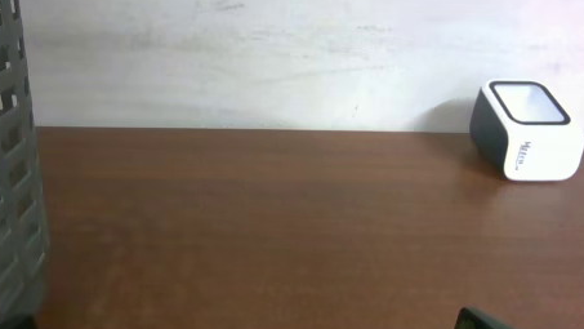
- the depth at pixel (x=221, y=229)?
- 405 mm
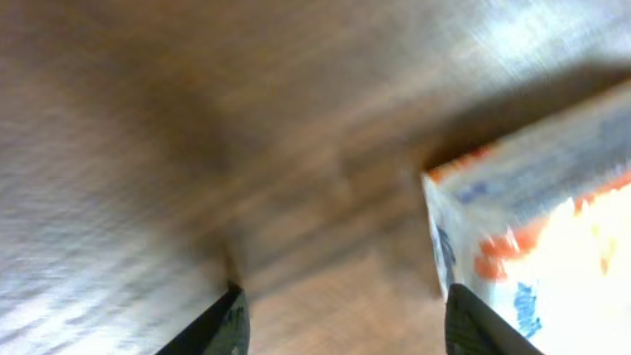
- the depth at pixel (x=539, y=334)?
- 93 mm
